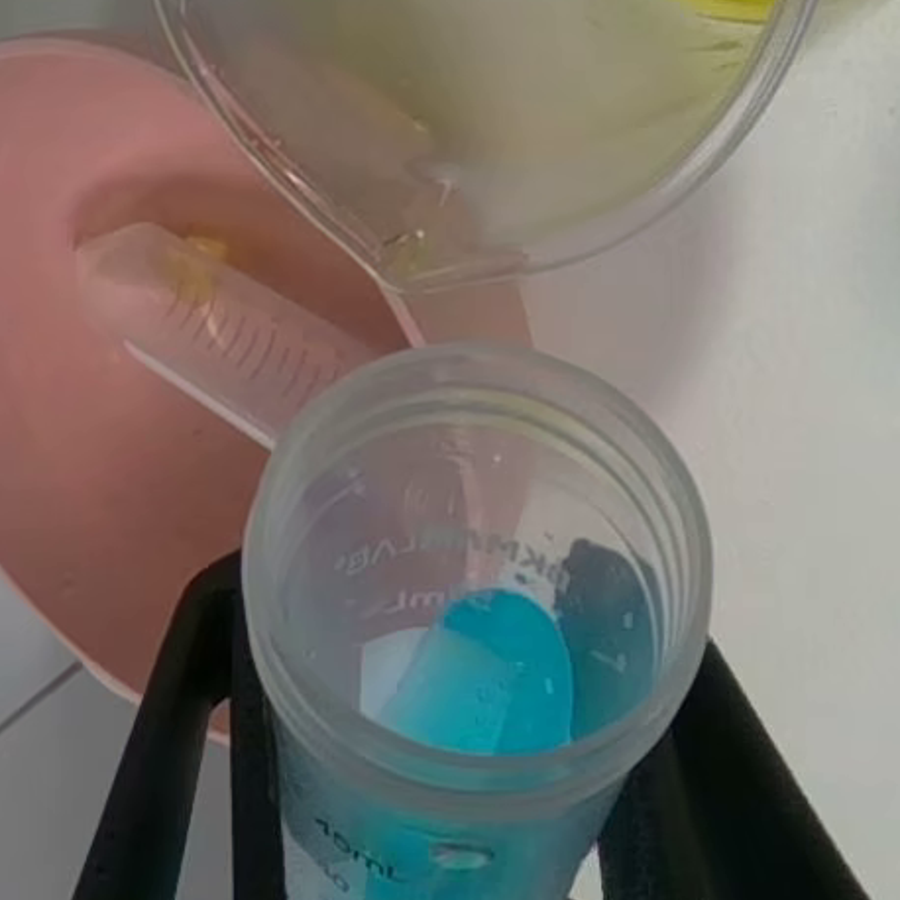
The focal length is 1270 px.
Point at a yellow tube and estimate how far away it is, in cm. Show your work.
Location: (236, 335)
Edges: (171, 382), (247, 274)
Span in pixels = √((247 - 171)² + (382 - 274)²) = 132 px
Physical span ≈ 2.8 cm
Depth = focal length · physical span / span in pixels = 1270 · 2.8 / 132 = 26.9 cm
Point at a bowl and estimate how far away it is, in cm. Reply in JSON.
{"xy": [0, 372], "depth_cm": 29.7}
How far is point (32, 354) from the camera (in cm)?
30.0
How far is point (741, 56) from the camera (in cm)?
20.9
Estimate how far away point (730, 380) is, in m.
0.26
